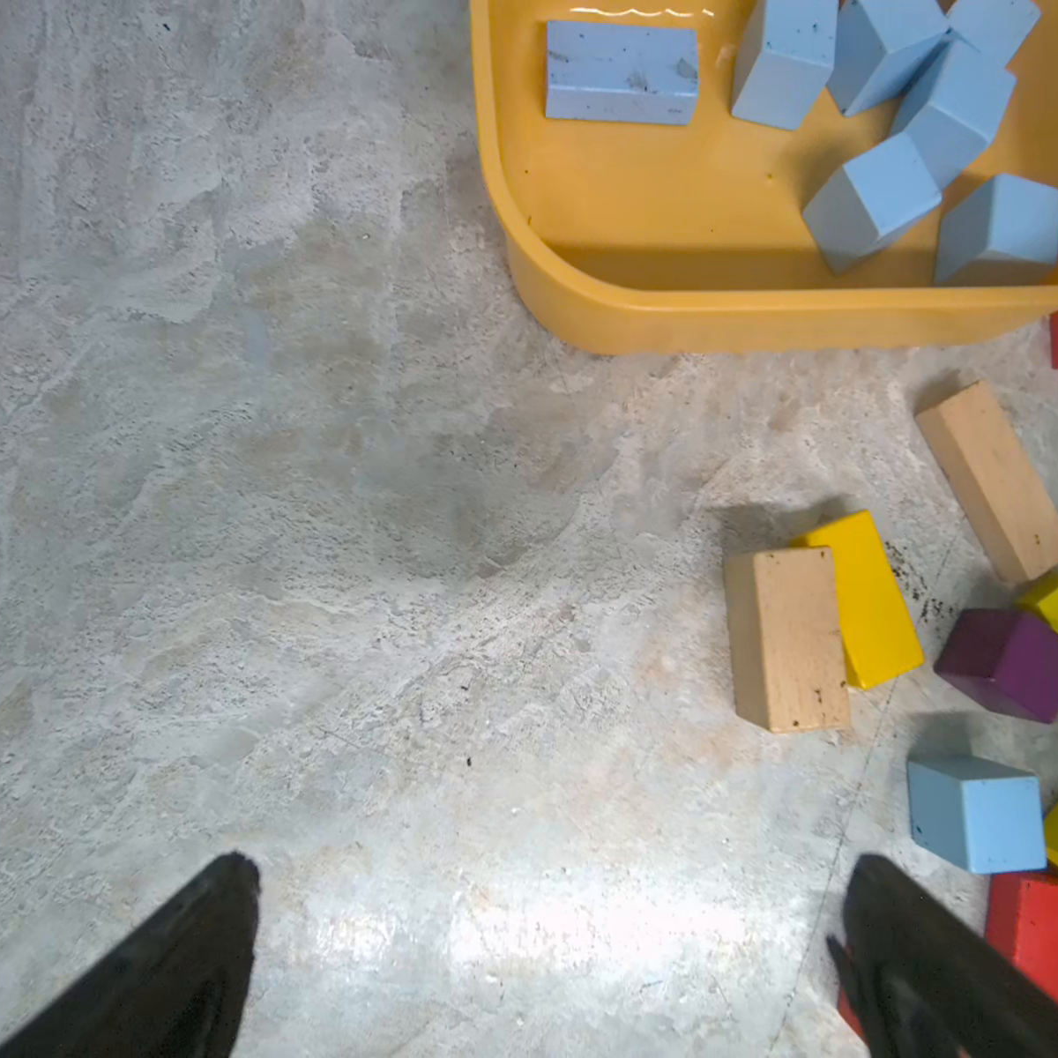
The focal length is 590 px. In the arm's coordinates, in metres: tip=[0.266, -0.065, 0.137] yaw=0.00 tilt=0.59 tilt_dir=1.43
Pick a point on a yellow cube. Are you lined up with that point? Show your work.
Yellow cube: pixel (880, 637)
Going straight down, the gripper lands at: (519, 721)
Error right in the image ≈ 0.138 m
Error up in the image ≈ 0.029 m
Image right, in the arm's axes = (cos(yaw), sin(yaw)) = (cos(0.00), sin(0.00)) = (1.000, 0.000)
Image up, in the arm's axes = (-sin(yaw), cos(yaw)) = (0.000, 1.000)
Move = error right × image right + error up × image up = 0.138 × (1.000, 0.000) + 0.029 × (0.000, 1.000) = (0.138, 0.029) m
New position = tip + move = (0.266, -0.065) + (0.138, 0.029) = (0.404, -0.036) m
Distance to move = √(0.138² + 0.029²) = 0.141 m
Lined up (within 0.02 m)? 0.141 ≥ 0.02, so no
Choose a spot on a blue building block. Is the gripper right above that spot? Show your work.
Blue building block: pixel (974, 799)
Going straight down, the gripper lands at: (519, 721)
Error right in the image ≈ 0.160 m
Error up in the image ≈ -0.024 m
Image right, in the arm's axes = (cos(yaw), sin(yaw)) = (cos(0.00), sin(0.00)) = (1.000, 0.000)
Image up, in the arm's axes = (-sin(yaw), cos(yaw)) = (0.000, 1.000)
Move = error right × image right + error up × image up = 0.160 × (1.000, 0.000) + (-0.024) × (0.000, 1.000) = (0.160, -0.024) m
New position = tip + move = (0.266, -0.065) + (0.160, -0.024) = (0.426, -0.089) m
Distance to move = √(0.160² + (-0.024)²) = 0.162 m
Lined up (within 0.02 m)? 0.162 ≥ 0.02, so no
